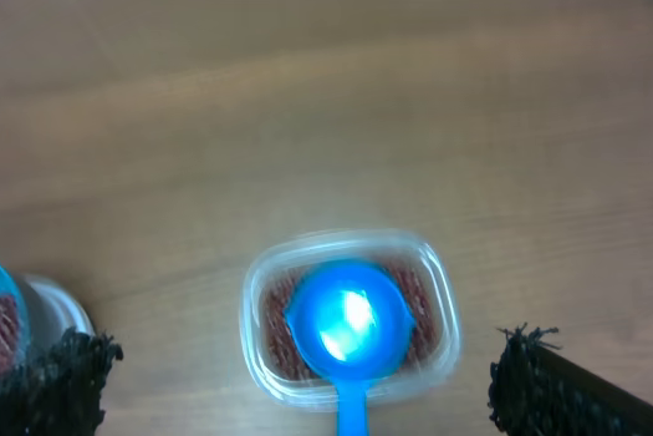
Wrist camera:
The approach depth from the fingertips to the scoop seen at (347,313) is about 16.9 cm.
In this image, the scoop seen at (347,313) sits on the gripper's right.
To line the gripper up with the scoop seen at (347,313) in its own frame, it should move 3.0 cm right and 12.2 cm down.
